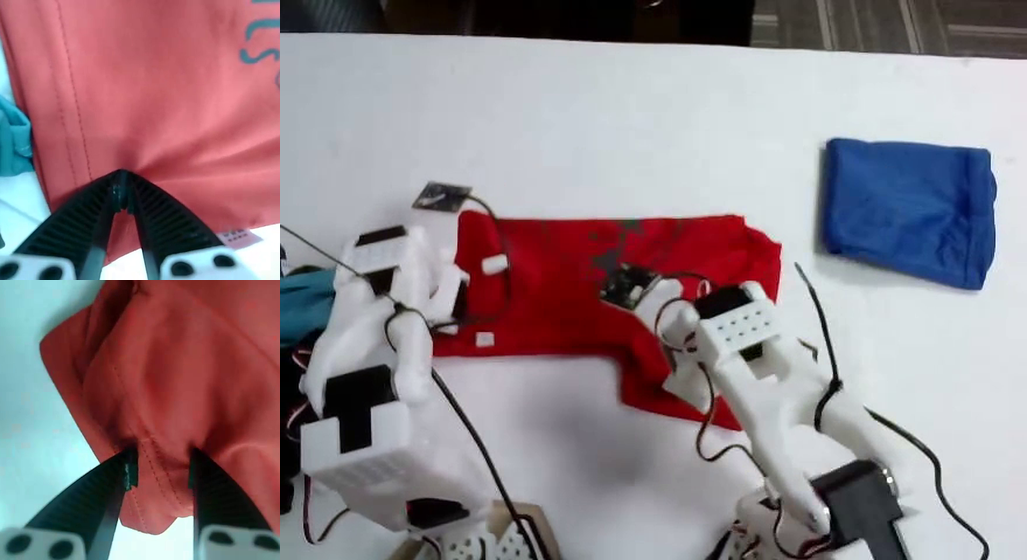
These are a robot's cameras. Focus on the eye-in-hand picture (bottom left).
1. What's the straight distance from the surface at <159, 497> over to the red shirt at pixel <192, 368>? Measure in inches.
2.8 in
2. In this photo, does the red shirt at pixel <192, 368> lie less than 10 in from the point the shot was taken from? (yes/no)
yes
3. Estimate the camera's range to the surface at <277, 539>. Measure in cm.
7.4 cm
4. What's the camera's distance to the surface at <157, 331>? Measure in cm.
11.0 cm
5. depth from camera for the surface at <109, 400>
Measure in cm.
12.2 cm
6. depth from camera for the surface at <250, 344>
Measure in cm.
11.1 cm
